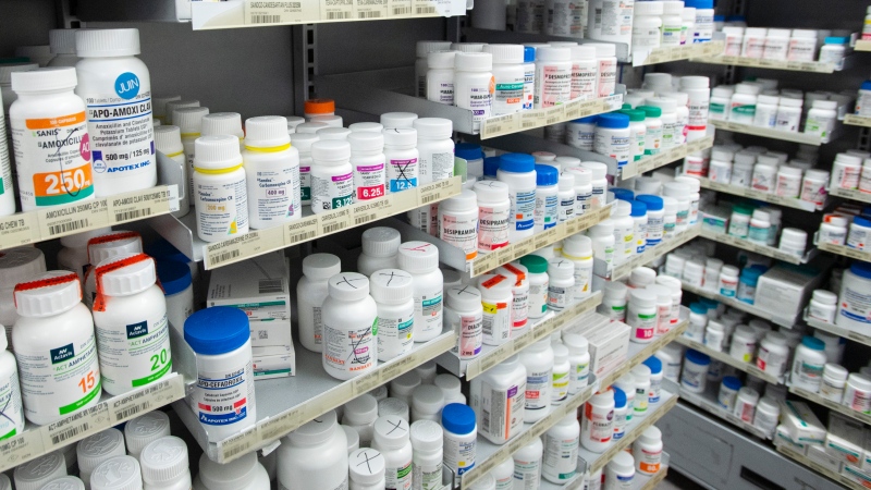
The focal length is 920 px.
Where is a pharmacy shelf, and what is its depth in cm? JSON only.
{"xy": [295, 229], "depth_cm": 76.7}
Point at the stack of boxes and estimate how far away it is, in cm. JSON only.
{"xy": [260, 309], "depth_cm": 84.6}
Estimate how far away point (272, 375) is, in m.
0.87
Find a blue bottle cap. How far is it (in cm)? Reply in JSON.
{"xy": [217, 330], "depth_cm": 75.2}
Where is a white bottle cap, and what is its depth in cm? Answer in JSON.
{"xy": [49, 294], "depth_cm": 65.8}
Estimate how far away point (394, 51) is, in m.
1.12
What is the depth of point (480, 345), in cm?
98.1
